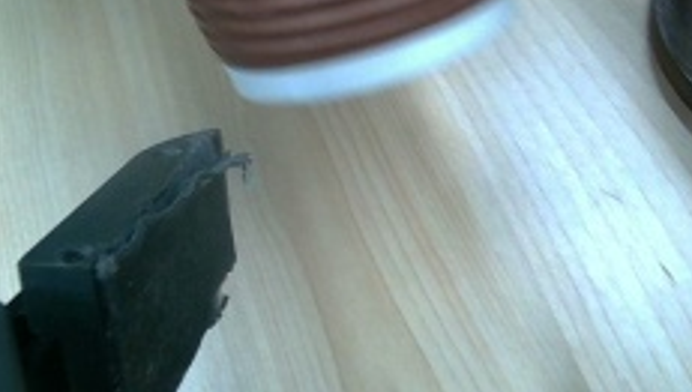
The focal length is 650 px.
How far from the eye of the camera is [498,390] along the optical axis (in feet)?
0.56

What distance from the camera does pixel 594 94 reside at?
19.4cm

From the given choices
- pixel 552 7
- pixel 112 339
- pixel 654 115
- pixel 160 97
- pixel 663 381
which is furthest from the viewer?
pixel 160 97

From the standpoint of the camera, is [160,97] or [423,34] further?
[160,97]

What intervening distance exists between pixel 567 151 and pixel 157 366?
0.14 metres

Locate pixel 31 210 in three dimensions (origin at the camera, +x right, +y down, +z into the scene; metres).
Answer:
(-0.101, 0.004, 0.225)

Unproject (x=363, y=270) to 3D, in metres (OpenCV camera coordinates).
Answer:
(0.006, 0.021, 0.190)

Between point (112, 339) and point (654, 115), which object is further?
point (654, 115)

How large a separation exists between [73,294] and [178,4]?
0.660ft

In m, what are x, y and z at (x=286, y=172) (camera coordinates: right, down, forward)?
(-0.018, -0.008, 0.209)

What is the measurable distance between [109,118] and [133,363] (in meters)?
0.18

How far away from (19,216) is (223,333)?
0.08 metres

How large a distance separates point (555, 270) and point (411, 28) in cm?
9.9

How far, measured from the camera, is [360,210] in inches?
7.78

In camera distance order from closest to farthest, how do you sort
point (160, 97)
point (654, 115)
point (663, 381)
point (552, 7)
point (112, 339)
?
point (112, 339)
point (663, 381)
point (654, 115)
point (552, 7)
point (160, 97)

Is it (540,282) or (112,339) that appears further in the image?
(540,282)

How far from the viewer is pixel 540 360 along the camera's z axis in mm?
169

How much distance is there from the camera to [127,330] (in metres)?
0.07

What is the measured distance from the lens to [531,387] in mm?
167

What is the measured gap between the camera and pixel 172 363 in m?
0.08

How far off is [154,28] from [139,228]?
191 mm

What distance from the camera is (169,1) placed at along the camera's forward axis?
24.9 cm

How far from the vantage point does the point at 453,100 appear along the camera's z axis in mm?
205
